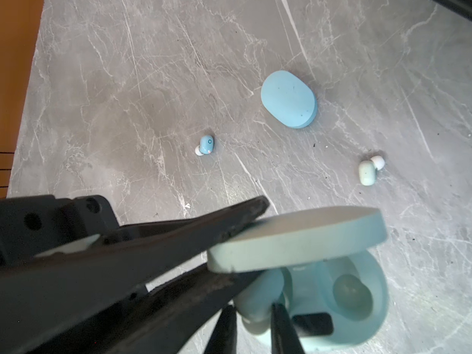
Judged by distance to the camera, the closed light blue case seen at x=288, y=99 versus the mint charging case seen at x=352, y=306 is farther.
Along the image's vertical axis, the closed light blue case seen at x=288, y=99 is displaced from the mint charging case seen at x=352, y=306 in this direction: up.
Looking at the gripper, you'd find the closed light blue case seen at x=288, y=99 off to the right in this shot.
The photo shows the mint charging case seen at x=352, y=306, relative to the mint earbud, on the right.
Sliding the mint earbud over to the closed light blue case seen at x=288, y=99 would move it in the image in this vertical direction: up.
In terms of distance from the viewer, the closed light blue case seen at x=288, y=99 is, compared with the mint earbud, farther.
